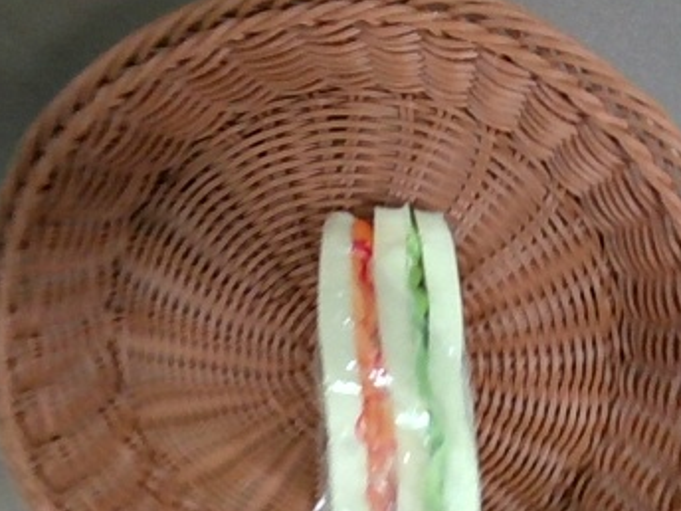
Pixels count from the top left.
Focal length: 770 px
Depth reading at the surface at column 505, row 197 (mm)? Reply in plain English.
297mm from the camera.
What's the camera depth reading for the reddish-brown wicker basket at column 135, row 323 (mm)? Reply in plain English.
I'd estimate 336mm.
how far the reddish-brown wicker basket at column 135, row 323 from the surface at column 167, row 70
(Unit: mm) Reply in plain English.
I'd say 116mm.
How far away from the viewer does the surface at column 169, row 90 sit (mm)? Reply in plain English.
281mm or so.
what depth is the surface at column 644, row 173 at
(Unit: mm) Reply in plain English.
The camera is 248mm from the surface at column 644, row 173.
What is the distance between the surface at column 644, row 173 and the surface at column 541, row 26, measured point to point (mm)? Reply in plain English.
They're about 57mm apart.
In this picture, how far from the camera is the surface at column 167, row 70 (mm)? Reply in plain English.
273mm, roughly.
